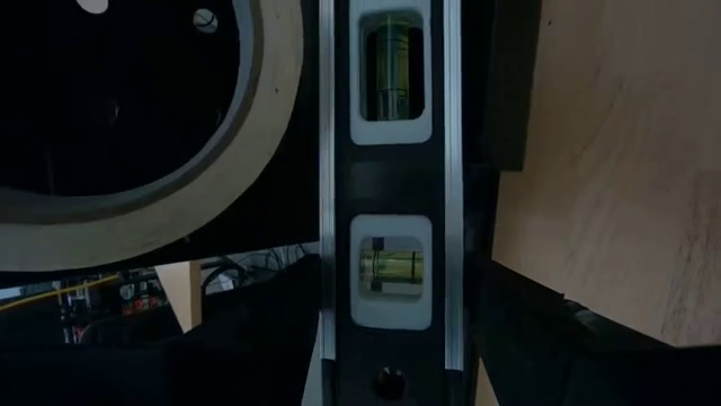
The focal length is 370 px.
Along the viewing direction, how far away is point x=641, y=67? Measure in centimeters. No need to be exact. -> Roughly 15 cm.
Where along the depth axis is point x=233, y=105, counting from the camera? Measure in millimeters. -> 89 mm.
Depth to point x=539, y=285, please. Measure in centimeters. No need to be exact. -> Roughly 8 cm.
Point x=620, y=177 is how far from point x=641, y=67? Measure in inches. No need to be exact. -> It comes to 2 in.
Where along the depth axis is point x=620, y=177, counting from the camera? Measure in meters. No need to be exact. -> Its depth is about 0.16 m.
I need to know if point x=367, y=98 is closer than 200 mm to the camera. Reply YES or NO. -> YES
